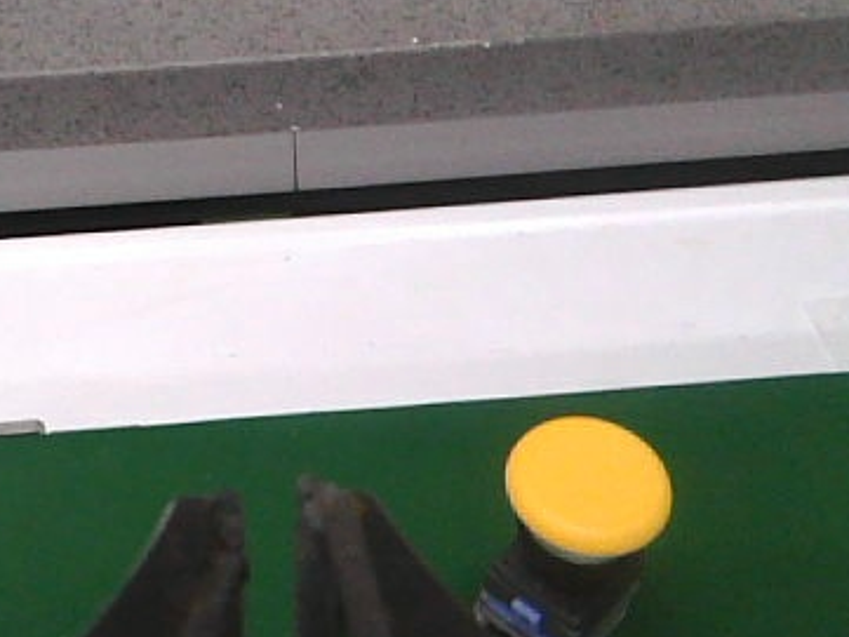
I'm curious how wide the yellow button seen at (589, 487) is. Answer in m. The physical width of the yellow button seen at (589, 487) comes out to 0.037 m.
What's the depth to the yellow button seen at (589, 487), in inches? The depth of the yellow button seen at (589, 487) is 10.6 in.
